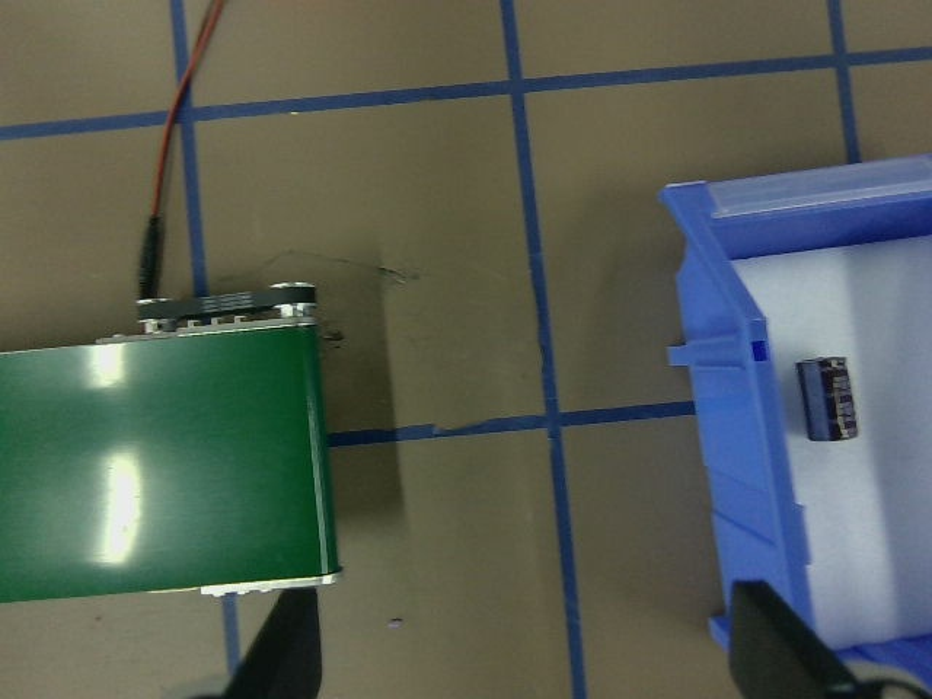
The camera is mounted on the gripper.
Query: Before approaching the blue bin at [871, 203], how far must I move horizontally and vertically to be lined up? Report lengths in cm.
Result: 23.7cm right and 12.5cm up in the gripper's own frame.
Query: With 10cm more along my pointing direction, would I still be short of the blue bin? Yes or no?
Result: Yes
